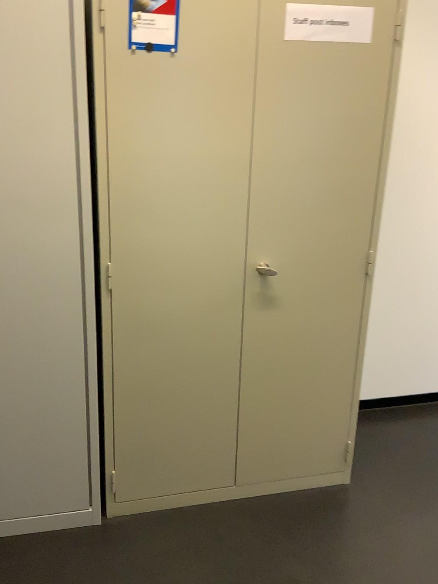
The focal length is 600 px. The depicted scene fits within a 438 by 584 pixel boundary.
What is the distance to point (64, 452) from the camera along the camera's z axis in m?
2.10

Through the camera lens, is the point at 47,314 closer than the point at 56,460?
Yes

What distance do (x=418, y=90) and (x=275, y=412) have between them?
1.48m

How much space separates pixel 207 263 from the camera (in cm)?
202

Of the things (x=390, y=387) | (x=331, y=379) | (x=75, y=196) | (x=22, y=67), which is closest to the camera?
(x=22, y=67)

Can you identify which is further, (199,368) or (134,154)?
(199,368)

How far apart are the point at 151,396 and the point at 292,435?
1.96 ft

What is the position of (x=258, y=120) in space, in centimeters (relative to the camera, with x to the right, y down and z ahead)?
(13, -55, 190)

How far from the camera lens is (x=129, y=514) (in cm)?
227

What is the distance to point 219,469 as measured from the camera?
2328 millimetres

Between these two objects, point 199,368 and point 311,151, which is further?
point 199,368

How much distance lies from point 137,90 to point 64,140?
0.87 feet

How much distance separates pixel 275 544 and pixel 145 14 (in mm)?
1808

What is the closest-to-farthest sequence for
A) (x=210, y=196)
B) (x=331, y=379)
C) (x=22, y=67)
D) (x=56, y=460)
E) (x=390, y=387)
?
1. (x=22, y=67)
2. (x=210, y=196)
3. (x=56, y=460)
4. (x=331, y=379)
5. (x=390, y=387)

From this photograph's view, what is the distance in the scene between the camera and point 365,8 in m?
1.85

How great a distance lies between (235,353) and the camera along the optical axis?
7.12 ft

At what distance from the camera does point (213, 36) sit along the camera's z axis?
69.8 inches

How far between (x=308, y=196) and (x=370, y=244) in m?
0.30

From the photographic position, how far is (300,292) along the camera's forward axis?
2152 mm

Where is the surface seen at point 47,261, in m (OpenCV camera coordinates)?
(-0.53, -0.10, 1.85)

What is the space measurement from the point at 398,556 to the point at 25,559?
1285 mm

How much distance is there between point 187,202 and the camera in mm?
1932

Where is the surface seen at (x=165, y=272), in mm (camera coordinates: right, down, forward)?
(-178, -65, 1992)
